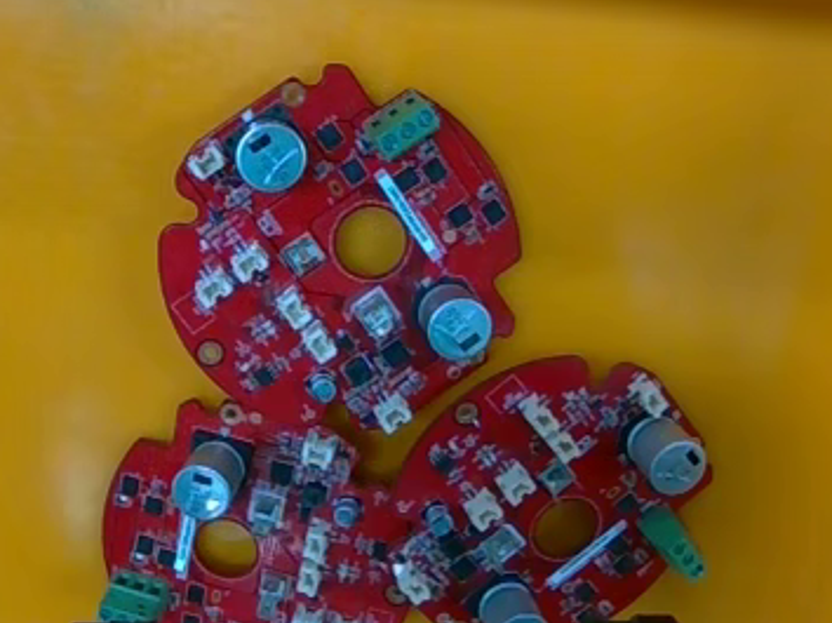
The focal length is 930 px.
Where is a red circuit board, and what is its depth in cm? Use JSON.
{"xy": [454, 201], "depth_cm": 23.8}
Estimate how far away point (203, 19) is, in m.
0.228
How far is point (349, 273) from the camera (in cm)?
23.8
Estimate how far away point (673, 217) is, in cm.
24.4
